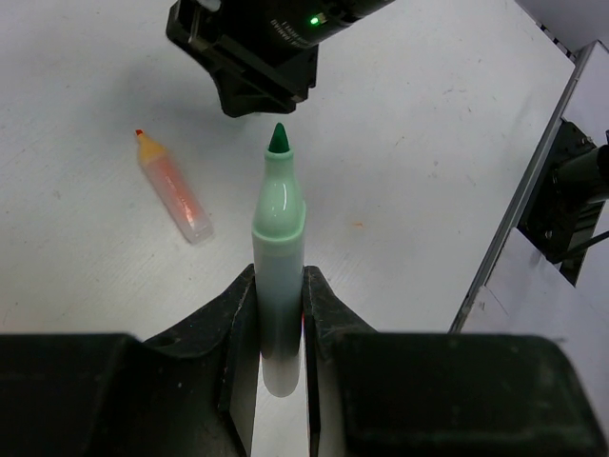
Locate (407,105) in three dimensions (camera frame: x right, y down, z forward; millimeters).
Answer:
(126, -145, 424)

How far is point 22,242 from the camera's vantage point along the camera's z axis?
0.878ft

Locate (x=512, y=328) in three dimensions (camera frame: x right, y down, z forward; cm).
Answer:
(23.4, 10.5, 40.2)

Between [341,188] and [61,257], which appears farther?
[341,188]

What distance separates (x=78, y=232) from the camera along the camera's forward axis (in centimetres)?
28.1

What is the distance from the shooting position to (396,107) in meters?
0.418

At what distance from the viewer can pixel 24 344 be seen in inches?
1.34

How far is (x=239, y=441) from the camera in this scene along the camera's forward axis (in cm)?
8.3

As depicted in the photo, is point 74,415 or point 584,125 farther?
point 584,125

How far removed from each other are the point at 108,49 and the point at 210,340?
1.105ft

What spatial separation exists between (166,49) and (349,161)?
20.2 cm

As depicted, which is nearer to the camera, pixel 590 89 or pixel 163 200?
pixel 163 200

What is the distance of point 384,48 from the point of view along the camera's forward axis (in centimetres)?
43.2

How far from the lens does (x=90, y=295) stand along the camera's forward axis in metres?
0.275

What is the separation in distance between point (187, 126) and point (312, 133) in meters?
0.120

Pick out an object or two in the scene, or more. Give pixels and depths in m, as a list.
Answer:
- green marker (278, 219): 0.095 m

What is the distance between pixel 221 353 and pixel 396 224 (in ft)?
1.104

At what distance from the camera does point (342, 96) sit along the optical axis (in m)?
0.395
